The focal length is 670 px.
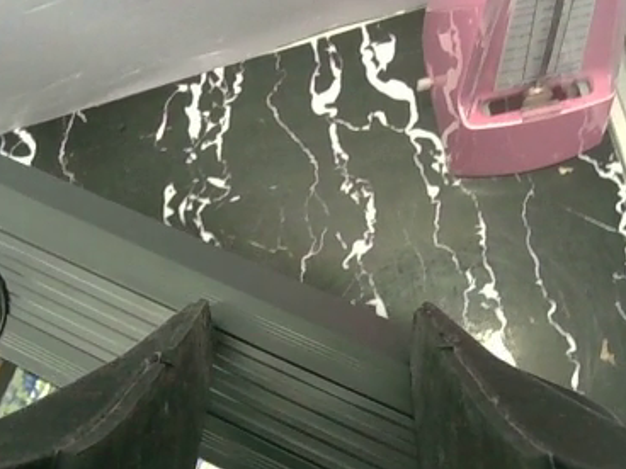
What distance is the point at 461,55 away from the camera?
32.4cm

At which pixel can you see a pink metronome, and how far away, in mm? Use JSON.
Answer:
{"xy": [536, 5], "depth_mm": 271}

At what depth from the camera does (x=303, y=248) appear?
41.7 centimetres

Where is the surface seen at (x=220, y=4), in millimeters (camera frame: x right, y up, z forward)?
(-54, 135, 388)

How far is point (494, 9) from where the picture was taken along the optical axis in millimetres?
273

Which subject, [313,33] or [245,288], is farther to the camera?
[313,33]

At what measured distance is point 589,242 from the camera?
0.390 meters

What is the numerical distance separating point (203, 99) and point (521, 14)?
0.234 metres

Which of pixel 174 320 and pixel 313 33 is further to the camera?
pixel 313 33

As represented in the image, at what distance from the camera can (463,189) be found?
40.8 centimetres

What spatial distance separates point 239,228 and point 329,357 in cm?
28.4

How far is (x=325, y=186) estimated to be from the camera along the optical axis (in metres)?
0.422

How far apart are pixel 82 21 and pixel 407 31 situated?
7.86 inches

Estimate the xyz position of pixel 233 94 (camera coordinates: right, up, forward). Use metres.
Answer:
(-0.052, 0.093, 0.443)

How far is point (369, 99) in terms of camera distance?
42.7cm

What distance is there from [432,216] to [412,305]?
0.055 metres

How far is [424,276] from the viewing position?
402mm

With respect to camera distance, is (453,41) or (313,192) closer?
(453,41)
